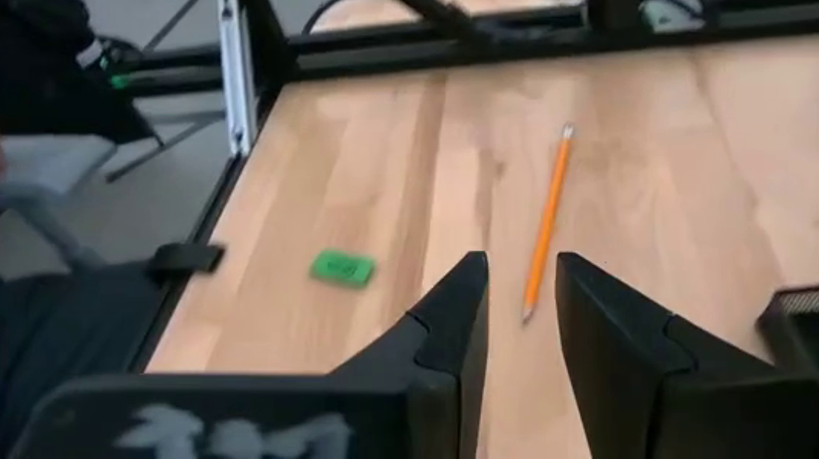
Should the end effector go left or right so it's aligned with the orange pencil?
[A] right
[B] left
A
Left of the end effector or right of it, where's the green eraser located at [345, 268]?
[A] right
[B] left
B
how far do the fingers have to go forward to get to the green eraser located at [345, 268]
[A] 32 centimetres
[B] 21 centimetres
B
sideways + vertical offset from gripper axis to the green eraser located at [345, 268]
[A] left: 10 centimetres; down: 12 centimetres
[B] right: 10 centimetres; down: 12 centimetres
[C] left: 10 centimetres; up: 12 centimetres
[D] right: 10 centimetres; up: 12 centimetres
A
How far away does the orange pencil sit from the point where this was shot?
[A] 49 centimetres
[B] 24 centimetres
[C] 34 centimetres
C
